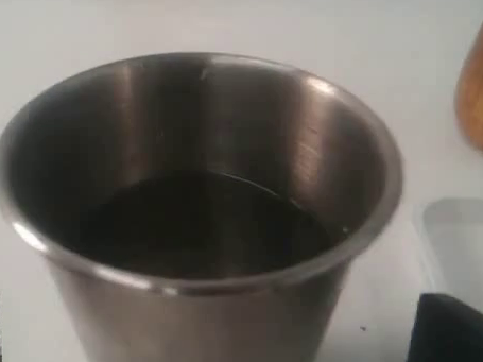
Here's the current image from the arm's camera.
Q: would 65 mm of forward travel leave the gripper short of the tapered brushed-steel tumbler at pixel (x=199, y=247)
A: No.
